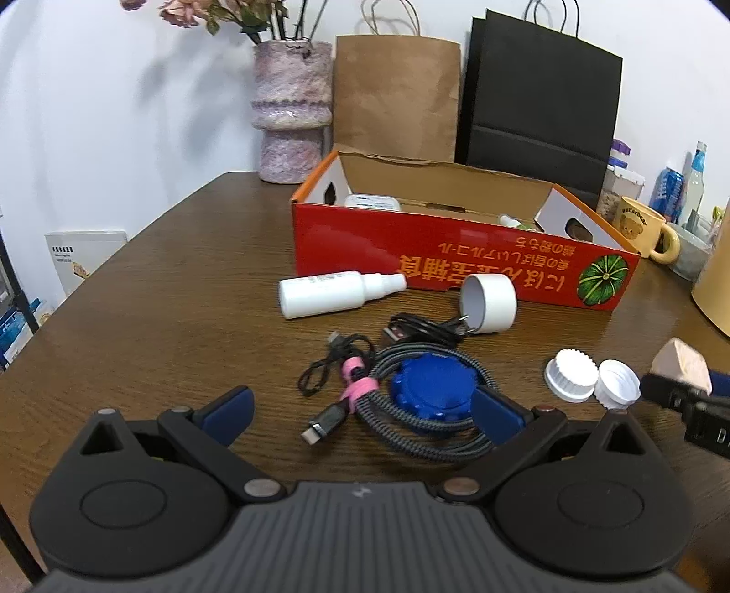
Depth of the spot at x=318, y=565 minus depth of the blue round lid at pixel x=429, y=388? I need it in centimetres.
-14.6
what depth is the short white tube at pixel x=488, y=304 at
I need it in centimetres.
22.4
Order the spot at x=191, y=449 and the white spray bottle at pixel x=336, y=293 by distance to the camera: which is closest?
spot at x=191, y=449
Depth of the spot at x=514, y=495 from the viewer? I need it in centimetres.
5.4
